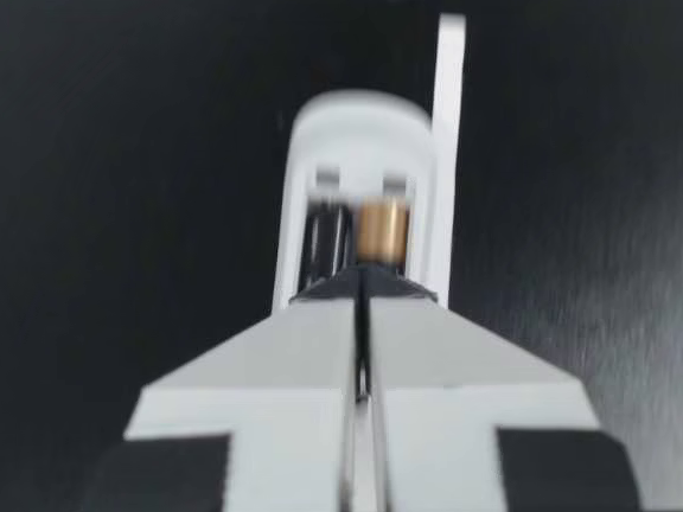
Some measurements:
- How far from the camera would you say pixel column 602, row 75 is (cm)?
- 24.8 centimetres
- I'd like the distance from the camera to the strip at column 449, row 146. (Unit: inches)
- 9.5 inches
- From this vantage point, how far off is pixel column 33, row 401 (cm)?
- 22.9 centimetres
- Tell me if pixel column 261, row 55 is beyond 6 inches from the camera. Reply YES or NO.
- YES
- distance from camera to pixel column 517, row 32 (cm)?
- 25.2 centimetres
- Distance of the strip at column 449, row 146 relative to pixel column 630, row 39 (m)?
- 0.074 metres
